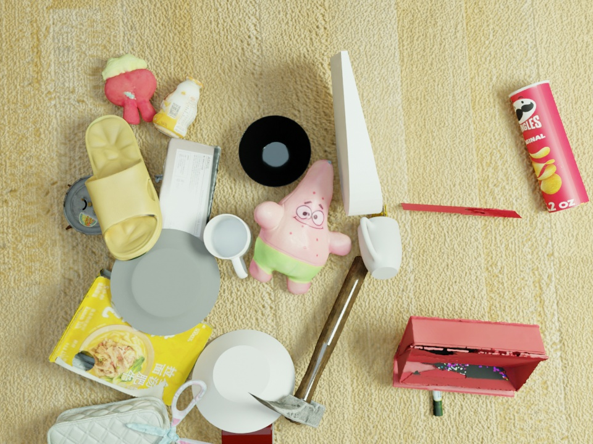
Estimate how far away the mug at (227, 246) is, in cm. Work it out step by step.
Opposite edges: (237, 216), (238, 277)
Real size across the view ≈ 10.3 cm
Apparent size = √((238 - 237)² + (277 - 216)²) = 61 px
Focal length ≈ 570 px
Distance from the camera = focal length × real size / apparent size = 570 × 10.3 / 61 = 96.2 cm
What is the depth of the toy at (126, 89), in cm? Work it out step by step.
Opposite edges: (129, 54), (129, 124)
Real size across the view ≈ 12.3 cm
Apparent size = 124 - 54 = 70 px
Distance from the camera = focal length × real size / apparent size = 570 × 12.3 / 70 = 100.2 cm
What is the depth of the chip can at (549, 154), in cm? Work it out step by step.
Opposite edges: (526, 86), (569, 208)
Real size across the view ≈ 22.6 cm
Apparent size = √((569 - 526)² + (208 - 86)²) = 129 px
Distance from the camera = focal length × real size / apparent size = 570 × 22.6 / 129 = 99.9 cm
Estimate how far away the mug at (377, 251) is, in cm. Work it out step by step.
Opposite edges: (377, 216), (384, 279)
Real size across the view ≈ 10.6 cm
Apparent size = √((384 - 377)² + (279 - 216)²) = 63 px
Distance from the camera = focal length × real size / apparent size = 570 × 10.6 / 63 = 95.9 cm
